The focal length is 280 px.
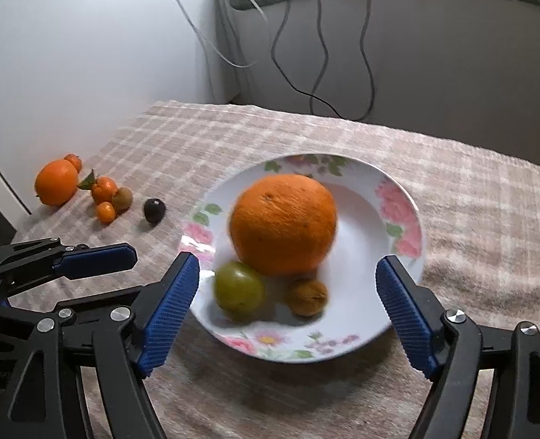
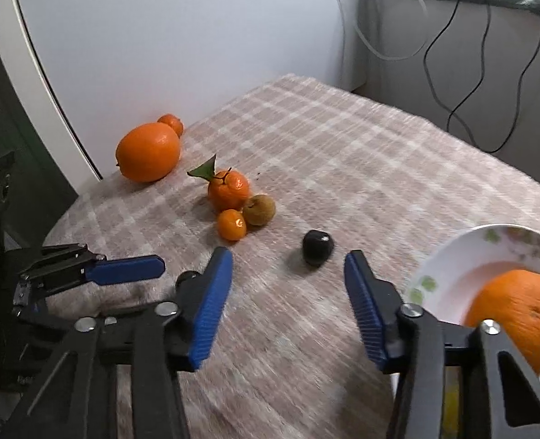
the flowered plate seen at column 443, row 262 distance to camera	15.8 centimetres
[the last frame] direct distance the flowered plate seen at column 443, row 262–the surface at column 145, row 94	38.1 centimetres
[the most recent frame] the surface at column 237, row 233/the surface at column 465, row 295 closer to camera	The surface at column 465, row 295
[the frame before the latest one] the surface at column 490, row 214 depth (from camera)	19.9 centimetres
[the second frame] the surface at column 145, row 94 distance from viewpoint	32.5 centimetres
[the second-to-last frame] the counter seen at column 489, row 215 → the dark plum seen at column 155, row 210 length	32.4 centimetres
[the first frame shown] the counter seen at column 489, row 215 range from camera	19.9 centimetres
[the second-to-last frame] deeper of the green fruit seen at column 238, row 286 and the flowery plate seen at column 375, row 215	The flowery plate
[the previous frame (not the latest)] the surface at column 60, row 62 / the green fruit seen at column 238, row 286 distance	48.0 centimetres
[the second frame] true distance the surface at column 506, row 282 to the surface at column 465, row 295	4.7 centimetres
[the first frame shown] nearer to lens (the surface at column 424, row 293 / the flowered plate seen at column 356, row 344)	The surface at column 424, row 293
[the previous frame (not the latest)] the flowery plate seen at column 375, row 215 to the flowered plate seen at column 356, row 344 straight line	10.6 centimetres
